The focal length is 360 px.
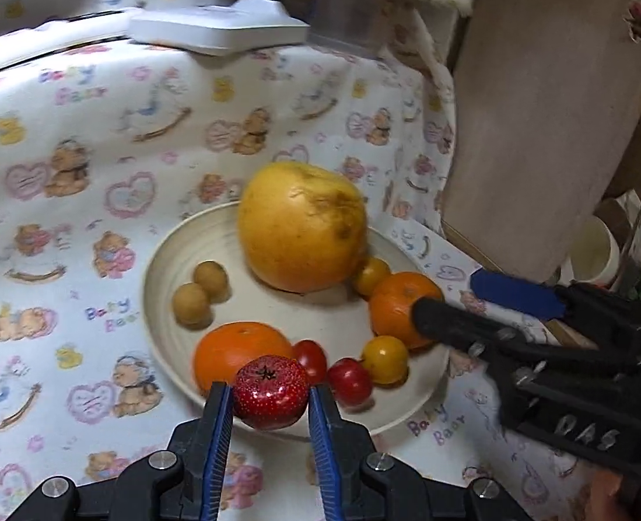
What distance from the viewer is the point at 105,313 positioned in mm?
193

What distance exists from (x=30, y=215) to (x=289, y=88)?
0.635ft

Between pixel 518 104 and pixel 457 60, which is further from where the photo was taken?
pixel 457 60

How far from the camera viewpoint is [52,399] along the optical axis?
0.460 feet

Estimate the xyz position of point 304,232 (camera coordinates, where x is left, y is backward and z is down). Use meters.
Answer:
(0.009, -0.200, -0.016)

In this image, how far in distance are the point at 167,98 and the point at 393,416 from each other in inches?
8.64

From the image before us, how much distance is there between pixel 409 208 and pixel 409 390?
268mm

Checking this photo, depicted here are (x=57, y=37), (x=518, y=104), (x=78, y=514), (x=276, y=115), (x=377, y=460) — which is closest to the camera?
(x=78, y=514)

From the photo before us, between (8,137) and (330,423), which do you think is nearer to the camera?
(330,423)

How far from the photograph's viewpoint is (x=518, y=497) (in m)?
0.163

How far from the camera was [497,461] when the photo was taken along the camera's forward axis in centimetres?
18.1

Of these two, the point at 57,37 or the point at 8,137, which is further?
the point at 57,37

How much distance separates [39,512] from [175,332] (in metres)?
0.149

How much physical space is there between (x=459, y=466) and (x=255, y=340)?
142 mm

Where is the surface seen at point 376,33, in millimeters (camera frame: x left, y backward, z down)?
(-58, -277, -207)

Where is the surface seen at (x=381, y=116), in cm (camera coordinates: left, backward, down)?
(-5.9, -31.2, -13.4)

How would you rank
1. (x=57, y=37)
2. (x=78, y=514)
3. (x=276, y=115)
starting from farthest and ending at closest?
(x=276, y=115), (x=57, y=37), (x=78, y=514)

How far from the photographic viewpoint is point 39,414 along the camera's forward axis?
5.14 inches

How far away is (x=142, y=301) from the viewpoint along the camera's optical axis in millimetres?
174

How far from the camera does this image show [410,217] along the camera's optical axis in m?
0.423

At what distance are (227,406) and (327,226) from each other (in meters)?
0.125

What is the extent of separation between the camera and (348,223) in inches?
8.25

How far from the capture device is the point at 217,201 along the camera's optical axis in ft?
0.855
